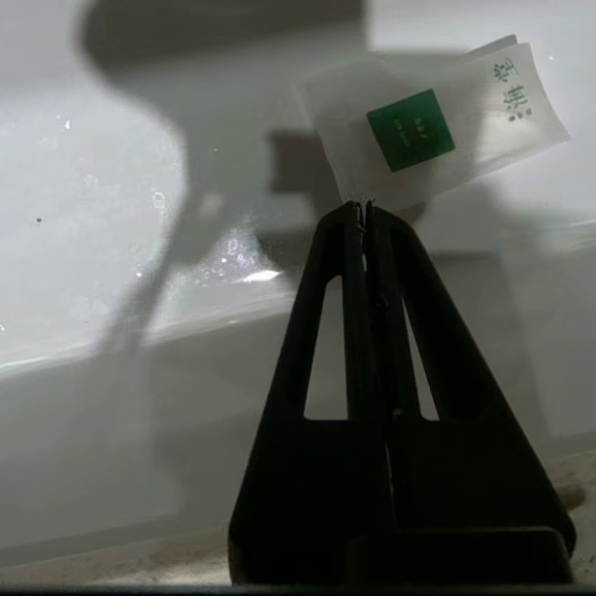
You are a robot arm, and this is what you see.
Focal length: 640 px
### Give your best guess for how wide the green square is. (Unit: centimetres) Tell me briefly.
2.8 centimeters

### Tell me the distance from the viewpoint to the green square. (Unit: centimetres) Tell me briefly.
About 25.1 centimeters from the camera.

